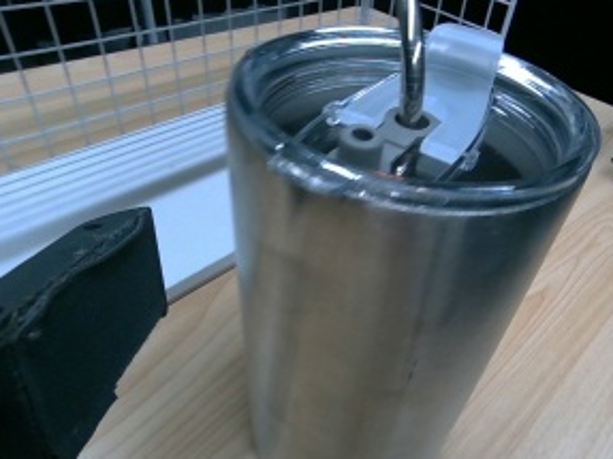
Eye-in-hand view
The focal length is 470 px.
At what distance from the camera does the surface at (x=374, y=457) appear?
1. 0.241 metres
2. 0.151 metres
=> 2. 0.151 metres
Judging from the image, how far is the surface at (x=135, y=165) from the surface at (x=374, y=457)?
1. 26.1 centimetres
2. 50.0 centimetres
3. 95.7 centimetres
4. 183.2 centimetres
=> 1. 26.1 centimetres
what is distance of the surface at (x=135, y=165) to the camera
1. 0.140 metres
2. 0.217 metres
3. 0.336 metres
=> 3. 0.336 metres
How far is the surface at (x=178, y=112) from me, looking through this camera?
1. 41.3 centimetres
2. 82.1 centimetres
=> 1. 41.3 centimetres
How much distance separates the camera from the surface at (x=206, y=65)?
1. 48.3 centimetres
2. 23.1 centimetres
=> 1. 48.3 centimetres
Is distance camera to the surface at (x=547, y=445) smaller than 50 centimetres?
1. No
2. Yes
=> 2. Yes
